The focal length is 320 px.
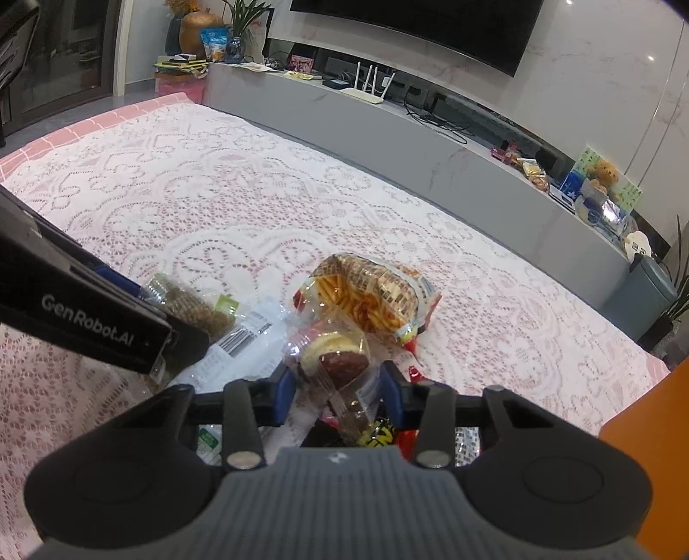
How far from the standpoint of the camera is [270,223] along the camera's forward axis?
266mm

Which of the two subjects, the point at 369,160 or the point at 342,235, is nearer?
the point at 342,235

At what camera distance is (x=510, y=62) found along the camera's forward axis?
0.955m

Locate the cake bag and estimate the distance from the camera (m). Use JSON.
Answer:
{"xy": [333, 359], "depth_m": 0.130}

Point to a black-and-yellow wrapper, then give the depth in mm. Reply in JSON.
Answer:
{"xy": [379, 435], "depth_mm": 124}

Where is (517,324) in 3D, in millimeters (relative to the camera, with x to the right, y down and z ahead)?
(160, 29, 260)

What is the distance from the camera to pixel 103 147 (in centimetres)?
29.8

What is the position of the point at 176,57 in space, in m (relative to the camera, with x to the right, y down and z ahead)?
(-0.990, -1.406, 1.361)

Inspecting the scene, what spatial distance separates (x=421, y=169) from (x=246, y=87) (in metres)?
1.049

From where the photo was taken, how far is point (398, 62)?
1.264 metres

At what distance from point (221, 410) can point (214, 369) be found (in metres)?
0.077

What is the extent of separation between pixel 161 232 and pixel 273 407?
0.197 meters

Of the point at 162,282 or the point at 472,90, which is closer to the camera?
the point at 162,282

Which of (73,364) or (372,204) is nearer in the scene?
(73,364)

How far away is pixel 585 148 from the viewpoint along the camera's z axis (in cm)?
104.9

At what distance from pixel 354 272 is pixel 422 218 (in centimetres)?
20.4

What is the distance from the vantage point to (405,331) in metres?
0.161

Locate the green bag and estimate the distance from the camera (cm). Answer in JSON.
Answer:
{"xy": [189, 303], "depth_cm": 15.4}

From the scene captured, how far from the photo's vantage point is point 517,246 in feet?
4.133

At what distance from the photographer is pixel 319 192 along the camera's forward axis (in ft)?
1.070
